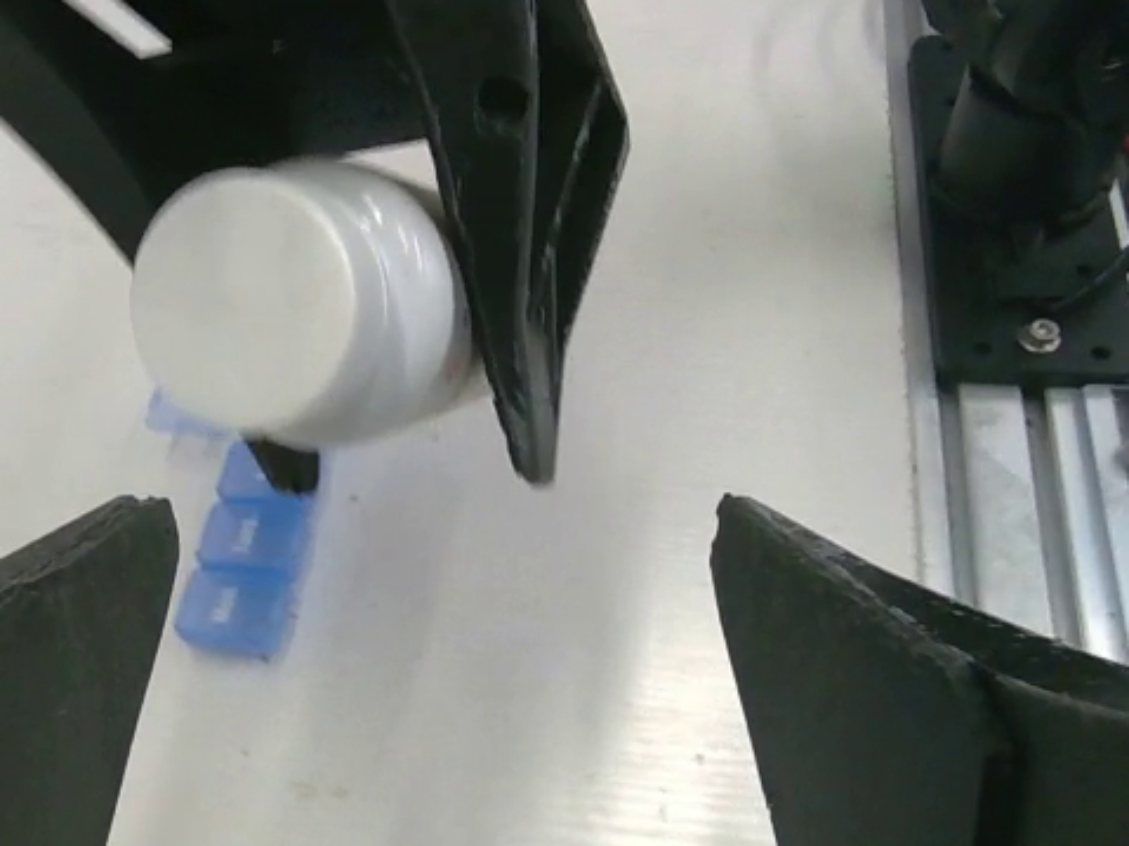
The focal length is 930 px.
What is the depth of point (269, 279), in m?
0.136
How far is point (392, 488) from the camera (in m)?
0.382
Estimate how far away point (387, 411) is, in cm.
15.0
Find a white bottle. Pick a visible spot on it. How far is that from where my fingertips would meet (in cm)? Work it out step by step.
Where the fingertips would meet: pixel (437, 519), depth ≈ 14.9 cm
White bottle: pixel (298, 286), depth ≈ 13.5 cm
Forward = object depth - fingertip depth = 13.5 - 14.9 = -1.4 cm
Right of the fingertips ≈ -2.0 cm
Down from the fingertips ≈ -3.6 cm
Straight-line distance = √(forward² + right² + down²) = √((-1.4)² + (-2.0)² + (-3.6)²) = 4.3 cm
